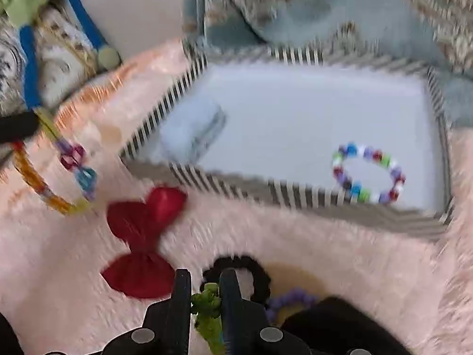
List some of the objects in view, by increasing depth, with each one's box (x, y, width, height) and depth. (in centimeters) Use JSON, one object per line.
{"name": "striped white box", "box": [121, 43, 332, 197], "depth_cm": 16.7}
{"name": "purple beaded bracelet", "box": [266, 288, 53, 37], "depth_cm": 19.1}
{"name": "black hair scrunchie", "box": [200, 255, 71, 51], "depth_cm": 20.2}
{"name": "colorful beaded bracelet", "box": [332, 143, 74, 61], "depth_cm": 22.1}
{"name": "red bow", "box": [101, 186, 86, 113], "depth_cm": 23.1}

